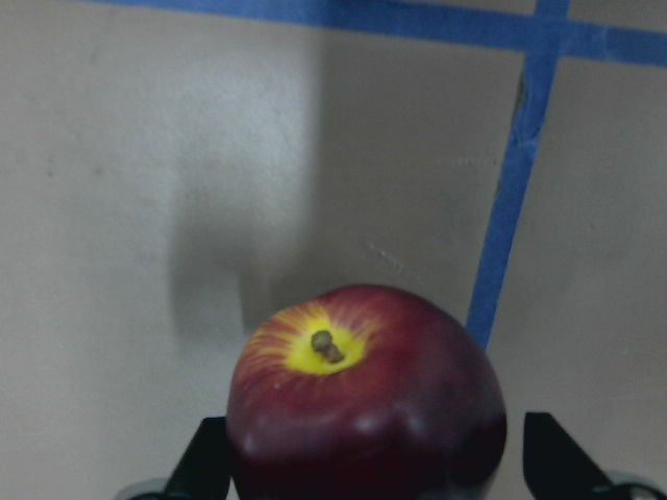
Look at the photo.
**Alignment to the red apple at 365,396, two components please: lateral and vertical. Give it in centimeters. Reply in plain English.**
Approximately 0.5 cm to the left and 2.4 cm up.

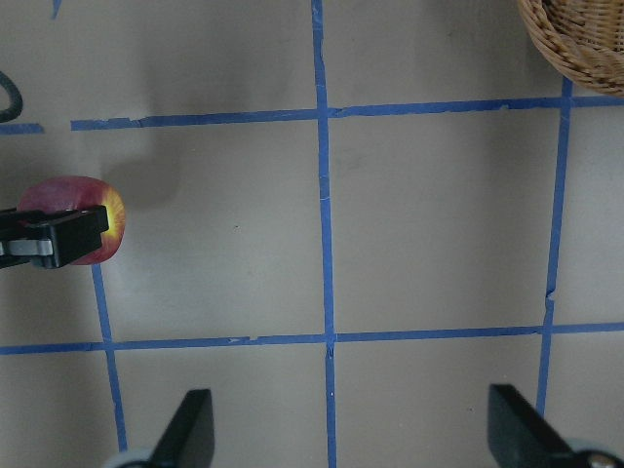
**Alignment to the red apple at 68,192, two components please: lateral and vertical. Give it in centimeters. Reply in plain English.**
Approximately 21.0 cm to the left and 6.8 cm up.

